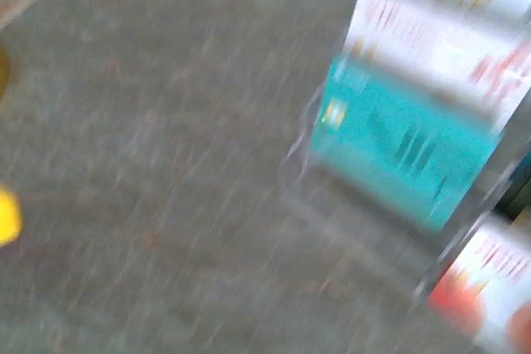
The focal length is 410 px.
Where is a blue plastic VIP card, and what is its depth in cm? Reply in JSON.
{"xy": [415, 153], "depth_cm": 19.0}
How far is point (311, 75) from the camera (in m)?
0.292
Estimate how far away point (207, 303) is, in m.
0.244
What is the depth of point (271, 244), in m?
0.248
